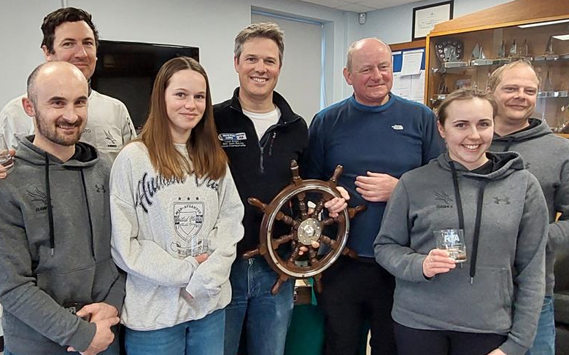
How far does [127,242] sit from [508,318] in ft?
3.80

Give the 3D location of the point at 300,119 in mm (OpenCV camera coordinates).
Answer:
(61, -228, 1789)

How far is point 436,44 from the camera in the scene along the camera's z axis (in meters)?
3.96

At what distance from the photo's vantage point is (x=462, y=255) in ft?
4.41

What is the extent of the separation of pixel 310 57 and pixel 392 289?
12.2ft

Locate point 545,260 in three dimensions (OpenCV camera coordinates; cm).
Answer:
(85, 27, 150)

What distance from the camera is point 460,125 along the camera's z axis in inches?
57.0

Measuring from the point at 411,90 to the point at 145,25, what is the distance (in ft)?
8.38

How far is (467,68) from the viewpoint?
3.86 meters

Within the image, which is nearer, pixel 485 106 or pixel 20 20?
pixel 485 106

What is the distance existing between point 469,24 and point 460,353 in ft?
10.1

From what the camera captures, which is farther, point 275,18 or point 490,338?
point 275,18

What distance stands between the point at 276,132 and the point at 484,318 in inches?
36.4

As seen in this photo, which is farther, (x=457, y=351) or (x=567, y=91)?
(x=567, y=91)

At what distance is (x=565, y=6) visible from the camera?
10.5 ft

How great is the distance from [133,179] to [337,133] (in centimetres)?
85

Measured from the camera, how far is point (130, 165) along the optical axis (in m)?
1.34

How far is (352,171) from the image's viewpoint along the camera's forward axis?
1.80 m

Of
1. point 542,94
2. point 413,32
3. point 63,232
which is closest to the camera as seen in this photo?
point 63,232

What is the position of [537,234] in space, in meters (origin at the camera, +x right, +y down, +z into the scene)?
(0.77, 0.17, 1.38)

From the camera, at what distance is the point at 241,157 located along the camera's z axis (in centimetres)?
164

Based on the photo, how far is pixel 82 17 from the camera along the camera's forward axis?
170cm

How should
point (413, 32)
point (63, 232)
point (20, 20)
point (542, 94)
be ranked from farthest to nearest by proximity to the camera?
point (413, 32)
point (542, 94)
point (20, 20)
point (63, 232)
